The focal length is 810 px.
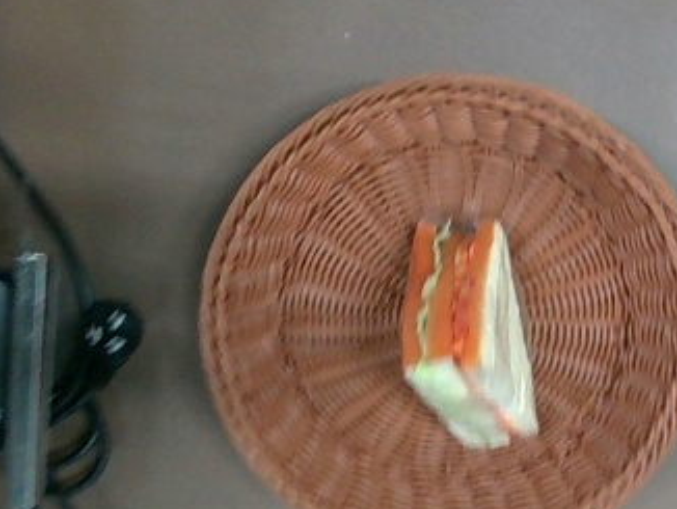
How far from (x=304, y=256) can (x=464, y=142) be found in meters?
0.120

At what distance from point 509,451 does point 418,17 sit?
0.274 meters

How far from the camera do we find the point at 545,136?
0.451m

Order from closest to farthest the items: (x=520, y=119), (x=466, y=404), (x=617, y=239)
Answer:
(x=466, y=404), (x=520, y=119), (x=617, y=239)

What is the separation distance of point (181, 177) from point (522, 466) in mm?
280

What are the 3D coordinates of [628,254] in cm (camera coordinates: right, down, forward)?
(17.5, -0.1, 47.0)

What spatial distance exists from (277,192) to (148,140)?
99mm

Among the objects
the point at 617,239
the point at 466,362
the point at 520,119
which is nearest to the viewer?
the point at 466,362

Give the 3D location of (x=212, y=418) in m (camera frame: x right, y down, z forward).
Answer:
(-0.082, 0.109, 0.545)

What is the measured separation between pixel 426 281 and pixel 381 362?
94mm

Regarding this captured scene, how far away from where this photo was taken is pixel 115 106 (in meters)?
0.519

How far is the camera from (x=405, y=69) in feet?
1.615

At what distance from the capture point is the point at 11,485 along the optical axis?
18.58 inches

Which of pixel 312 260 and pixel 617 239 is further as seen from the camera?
pixel 312 260

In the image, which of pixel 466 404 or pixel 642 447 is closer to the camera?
pixel 466 404

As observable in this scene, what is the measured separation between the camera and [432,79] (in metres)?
0.438

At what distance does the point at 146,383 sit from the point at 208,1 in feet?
0.791

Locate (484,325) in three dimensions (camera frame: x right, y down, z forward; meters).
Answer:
(0.073, 0.035, 0.395)

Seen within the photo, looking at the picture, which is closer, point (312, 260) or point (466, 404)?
point (466, 404)

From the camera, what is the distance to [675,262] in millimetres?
433

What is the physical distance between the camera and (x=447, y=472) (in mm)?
512

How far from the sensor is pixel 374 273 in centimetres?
49.6

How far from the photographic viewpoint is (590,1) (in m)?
0.471
